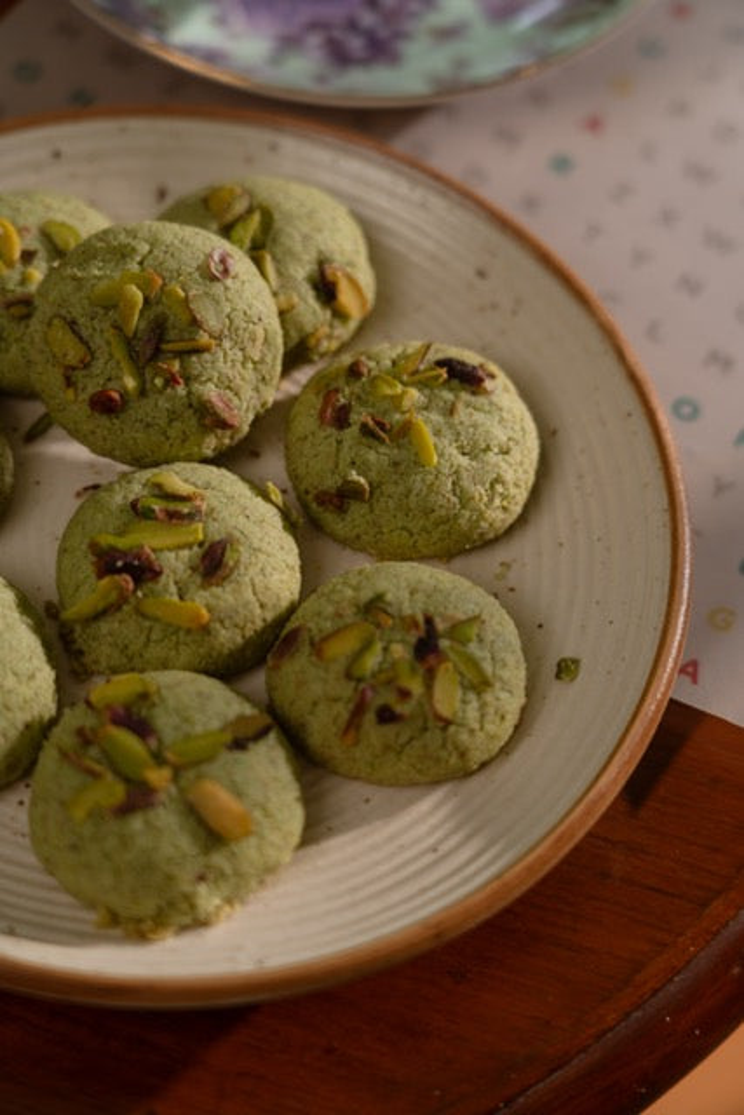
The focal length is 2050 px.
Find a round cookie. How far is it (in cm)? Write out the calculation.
Pixel: (162, 800)
Opposite edges: (30, 828), (295, 776)
Size in pixels = sqrt((295 - 30)^2 + (828 - 776)^2) = 270 px
Physical size ≈ 4.7 cm
Distance from the camera = focal length * physical size / size in pixels = 2050 * 4.7 / 270 = 35.7 cm
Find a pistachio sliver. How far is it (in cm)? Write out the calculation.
Pixel: (150, 537)
Opposite edges: (89, 544), (202, 532)
Size in pixels = sqrt((202 - 89)^2 + (544 - 532)^2) = 114 px
Physical size ≈ 2.1 cm
Distance from the camera = focal length * physical size / size in pixels = 2050 * 2.1 / 114 = 37.8 cm
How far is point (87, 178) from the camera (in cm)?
45.1
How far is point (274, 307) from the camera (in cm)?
40.8
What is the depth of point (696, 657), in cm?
41.0
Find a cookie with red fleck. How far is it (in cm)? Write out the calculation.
Pixel: (398, 675)
Opposite edges: (267, 673), (525, 676)
Size in pixels = sqrt((525 - 267)^2 + (676 - 673)^2) = 258 px
Physical size ≈ 4.7 cm
Distance from the camera = focal length * physical size / size in pixels = 2050 * 4.7 / 258 = 37.3 cm
